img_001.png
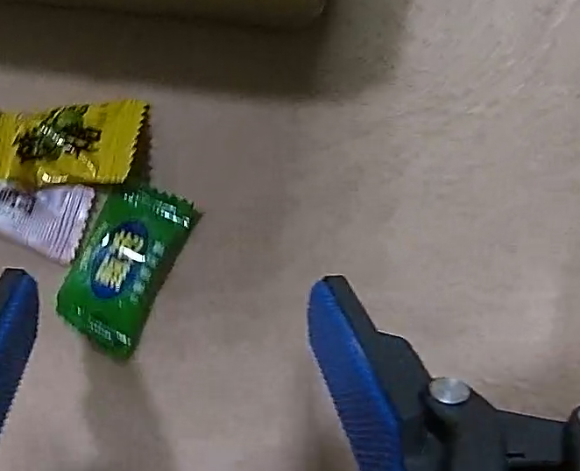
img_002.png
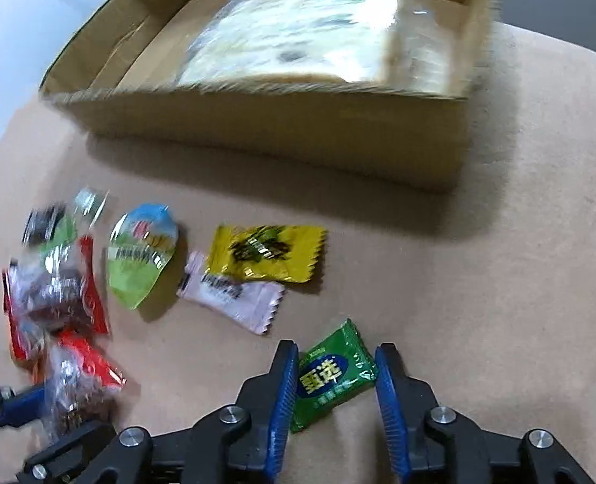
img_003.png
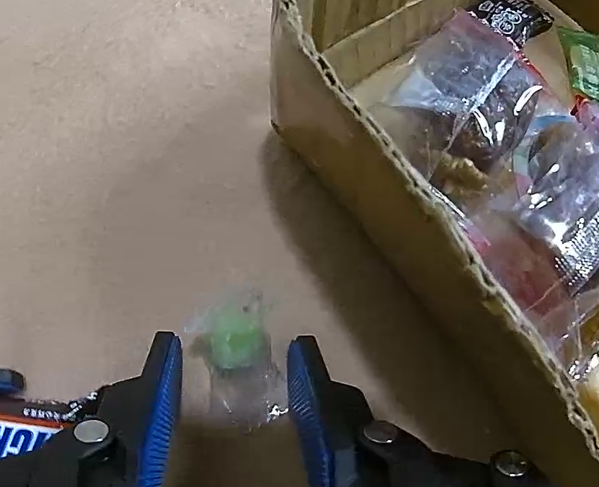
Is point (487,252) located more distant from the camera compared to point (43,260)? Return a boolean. False
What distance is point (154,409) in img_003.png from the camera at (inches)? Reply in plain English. It's roughly 3.3 inches from the lens.
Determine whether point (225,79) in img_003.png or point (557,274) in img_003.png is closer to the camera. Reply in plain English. Point (557,274) in img_003.png is closer.
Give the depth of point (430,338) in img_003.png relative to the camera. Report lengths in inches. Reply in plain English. Point (430,338) in img_003.png sits about 5.0 inches away.
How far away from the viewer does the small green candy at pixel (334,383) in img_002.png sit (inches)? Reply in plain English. 4.5 inches, roughly.
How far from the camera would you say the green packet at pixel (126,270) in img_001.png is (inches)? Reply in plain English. I'd say 5.4 inches.
